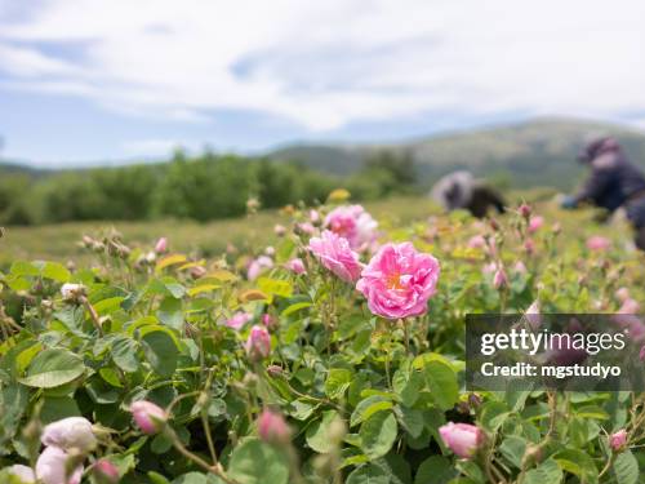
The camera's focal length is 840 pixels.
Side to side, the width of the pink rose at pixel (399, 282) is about 2.6 inches.
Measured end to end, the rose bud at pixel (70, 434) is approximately 1.5 inches.
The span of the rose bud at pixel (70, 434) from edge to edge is 0.9 inches.
